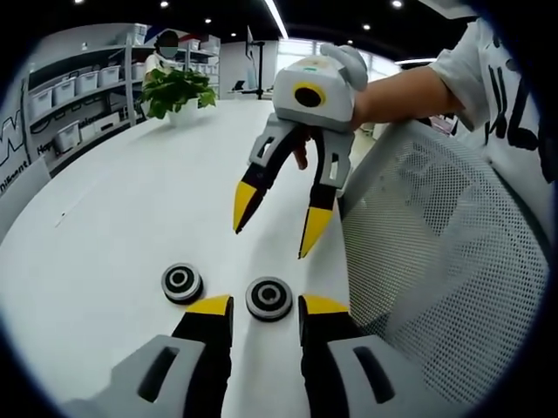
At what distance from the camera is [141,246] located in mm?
199

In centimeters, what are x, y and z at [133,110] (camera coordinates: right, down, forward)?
(-185.6, -134.9, 159.2)

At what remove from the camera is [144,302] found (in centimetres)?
14.4

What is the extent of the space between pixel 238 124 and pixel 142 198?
0.55 m

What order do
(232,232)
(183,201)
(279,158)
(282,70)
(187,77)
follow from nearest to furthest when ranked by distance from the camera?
(282,70)
(279,158)
(232,232)
(183,201)
(187,77)

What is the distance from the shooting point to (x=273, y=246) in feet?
0.73

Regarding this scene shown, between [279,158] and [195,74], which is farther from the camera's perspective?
[195,74]

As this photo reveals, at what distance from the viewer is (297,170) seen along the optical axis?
38.3cm

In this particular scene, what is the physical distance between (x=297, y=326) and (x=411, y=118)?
330 mm

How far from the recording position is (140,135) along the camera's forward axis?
2.105ft

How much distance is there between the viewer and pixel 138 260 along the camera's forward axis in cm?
18.2

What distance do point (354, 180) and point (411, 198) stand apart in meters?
0.13

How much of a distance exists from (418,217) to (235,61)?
5.81 meters

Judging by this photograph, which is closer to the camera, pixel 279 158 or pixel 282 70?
pixel 282 70

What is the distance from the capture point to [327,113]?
0.14 m

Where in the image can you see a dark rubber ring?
(288, 300)

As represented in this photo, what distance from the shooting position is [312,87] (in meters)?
0.12

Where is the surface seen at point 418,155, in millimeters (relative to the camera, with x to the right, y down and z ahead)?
(195, -79, 187)
